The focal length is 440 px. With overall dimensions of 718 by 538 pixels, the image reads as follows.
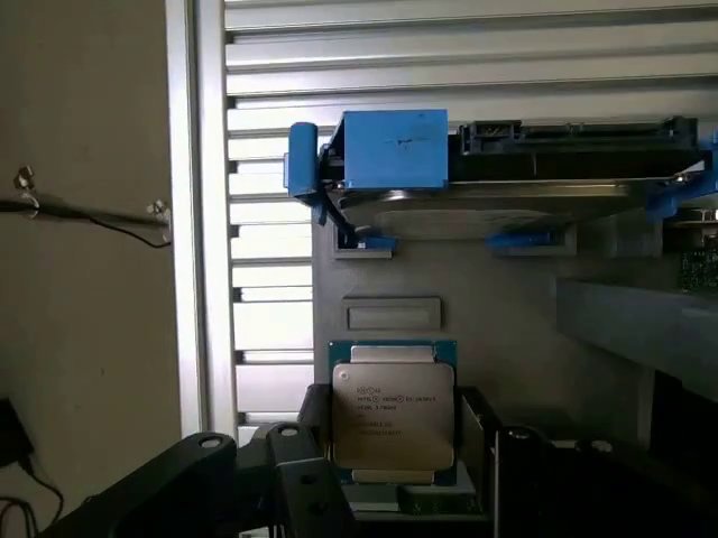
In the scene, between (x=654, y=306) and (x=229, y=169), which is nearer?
(x=654, y=306)

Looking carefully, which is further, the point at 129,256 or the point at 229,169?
the point at 129,256

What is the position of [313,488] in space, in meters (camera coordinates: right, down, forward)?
(-0.008, 0.039, 0.079)

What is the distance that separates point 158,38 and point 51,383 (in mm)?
972

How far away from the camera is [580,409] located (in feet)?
0.854

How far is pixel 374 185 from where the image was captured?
0.110 m

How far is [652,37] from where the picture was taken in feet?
0.847

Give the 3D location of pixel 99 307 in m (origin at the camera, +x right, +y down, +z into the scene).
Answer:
(-0.693, 0.090, 1.172)

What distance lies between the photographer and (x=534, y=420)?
0.861 feet

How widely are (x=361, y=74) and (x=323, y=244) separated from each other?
0.108m

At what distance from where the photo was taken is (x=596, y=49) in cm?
26.1

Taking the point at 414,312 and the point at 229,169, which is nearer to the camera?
the point at 414,312

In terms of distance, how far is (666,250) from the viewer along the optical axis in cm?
22.5

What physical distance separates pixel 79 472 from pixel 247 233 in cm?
128.1

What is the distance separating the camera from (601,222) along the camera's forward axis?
0.843 ft

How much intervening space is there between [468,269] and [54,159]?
1.312 meters

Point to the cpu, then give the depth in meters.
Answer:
[394,414], 0.137 meters

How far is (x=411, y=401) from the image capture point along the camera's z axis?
13.7 cm
